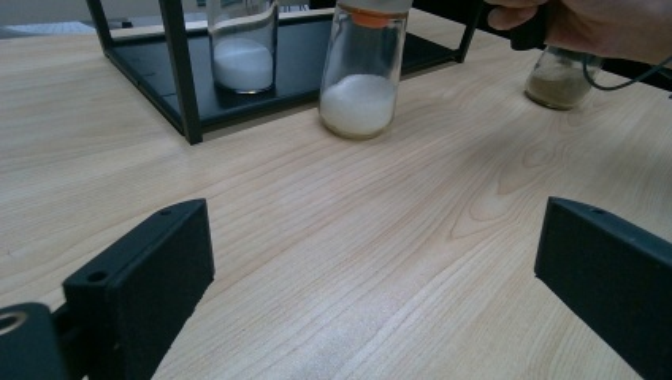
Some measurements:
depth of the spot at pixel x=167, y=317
72 millimetres
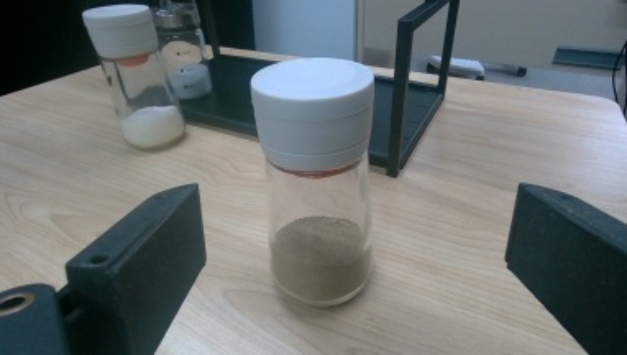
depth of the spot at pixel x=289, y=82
164 millimetres
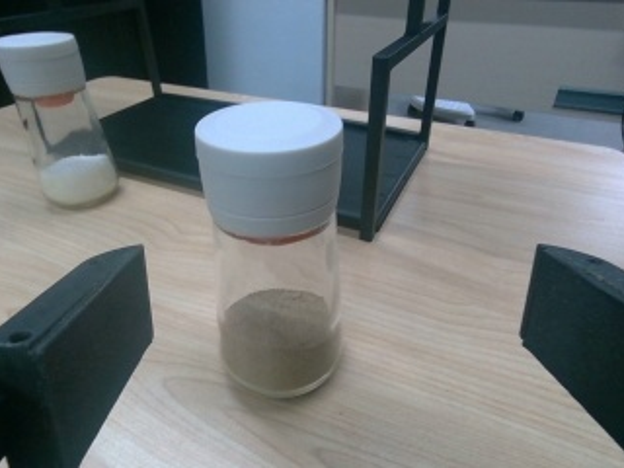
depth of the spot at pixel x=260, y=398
230 millimetres
